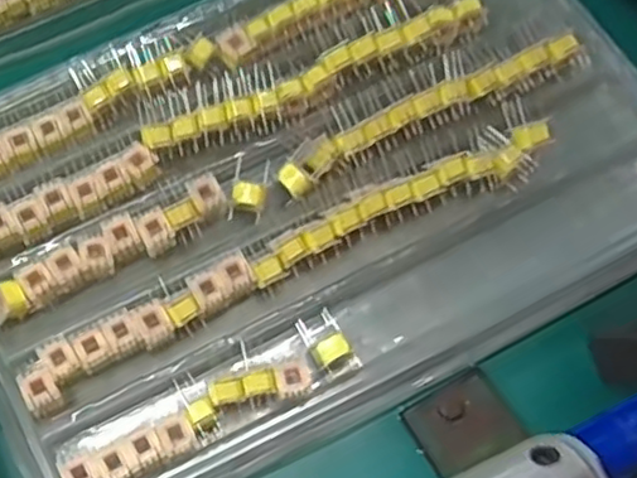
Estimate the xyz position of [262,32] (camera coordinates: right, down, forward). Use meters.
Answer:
(-0.029, -0.097, 0.370)

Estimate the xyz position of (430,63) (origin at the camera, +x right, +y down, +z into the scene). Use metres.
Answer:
(0.048, -0.079, 0.377)

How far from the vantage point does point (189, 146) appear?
1.122ft

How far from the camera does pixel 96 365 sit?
0.29 metres

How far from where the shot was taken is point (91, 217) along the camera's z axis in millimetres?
325

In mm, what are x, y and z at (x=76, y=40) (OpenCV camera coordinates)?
(-132, -107, 401)

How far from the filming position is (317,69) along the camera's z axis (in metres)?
0.36

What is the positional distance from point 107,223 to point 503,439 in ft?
0.62

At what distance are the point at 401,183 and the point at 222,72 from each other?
0.10 meters

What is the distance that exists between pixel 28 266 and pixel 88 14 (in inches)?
6.27

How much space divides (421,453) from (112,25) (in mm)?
272

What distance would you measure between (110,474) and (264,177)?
0.15 m

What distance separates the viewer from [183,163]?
0.34 metres

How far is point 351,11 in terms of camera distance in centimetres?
38.0

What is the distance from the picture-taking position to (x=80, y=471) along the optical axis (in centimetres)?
26.5

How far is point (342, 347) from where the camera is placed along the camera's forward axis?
311 millimetres

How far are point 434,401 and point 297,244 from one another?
8.9 centimetres

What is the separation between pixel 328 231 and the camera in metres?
0.33
